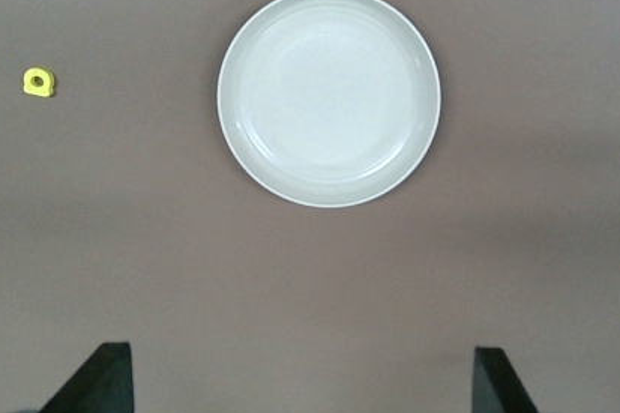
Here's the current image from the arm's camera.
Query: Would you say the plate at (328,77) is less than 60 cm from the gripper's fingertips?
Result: Yep
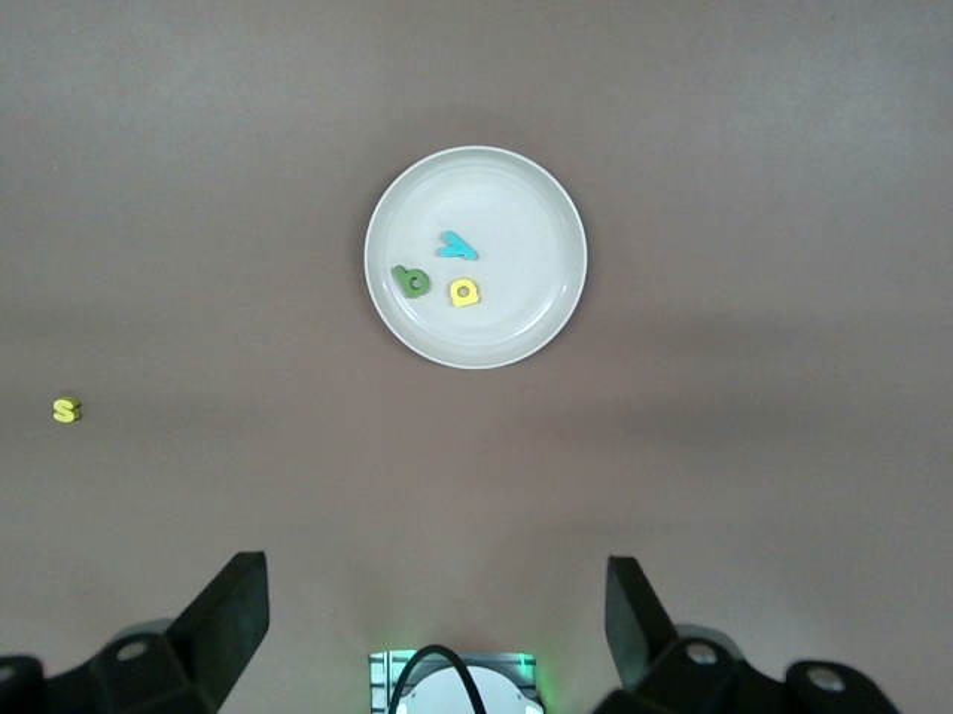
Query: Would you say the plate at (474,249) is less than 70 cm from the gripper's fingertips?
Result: Yep
